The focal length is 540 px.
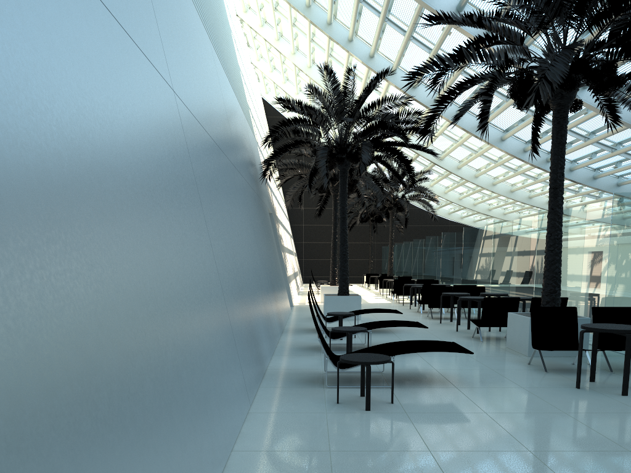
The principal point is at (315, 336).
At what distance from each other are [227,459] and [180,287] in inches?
54.0

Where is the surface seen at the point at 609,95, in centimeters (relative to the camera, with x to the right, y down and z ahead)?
(545, -447, 995)

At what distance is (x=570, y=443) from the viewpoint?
460 cm

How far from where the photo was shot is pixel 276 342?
10.1m

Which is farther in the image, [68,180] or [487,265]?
[487,265]

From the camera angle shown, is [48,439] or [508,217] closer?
[48,439]

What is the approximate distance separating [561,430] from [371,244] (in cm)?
3186

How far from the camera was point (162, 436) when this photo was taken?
284 centimetres

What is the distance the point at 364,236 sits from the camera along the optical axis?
128ft

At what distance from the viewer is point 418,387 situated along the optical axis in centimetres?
665

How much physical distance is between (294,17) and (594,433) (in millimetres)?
22760

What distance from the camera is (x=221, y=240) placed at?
6.23 metres

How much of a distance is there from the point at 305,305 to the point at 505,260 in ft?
24.3

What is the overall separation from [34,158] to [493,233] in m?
13.6

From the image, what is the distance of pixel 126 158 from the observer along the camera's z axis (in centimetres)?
328

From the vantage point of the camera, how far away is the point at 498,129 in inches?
793

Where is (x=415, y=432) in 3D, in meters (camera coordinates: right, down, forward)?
(0.91, 0.88, 4.89)

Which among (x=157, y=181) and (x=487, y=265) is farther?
(x=487, y=265)

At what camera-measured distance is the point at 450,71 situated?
29.3ft

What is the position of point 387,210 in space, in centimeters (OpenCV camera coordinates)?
(377, -662, 2821)

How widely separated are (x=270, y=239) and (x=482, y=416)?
406 inches

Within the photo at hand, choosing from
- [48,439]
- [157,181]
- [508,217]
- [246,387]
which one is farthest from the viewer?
[508,217]

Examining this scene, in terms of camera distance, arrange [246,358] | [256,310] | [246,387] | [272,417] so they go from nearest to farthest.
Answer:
[272,417], [246,387], [246,358], [256,310]
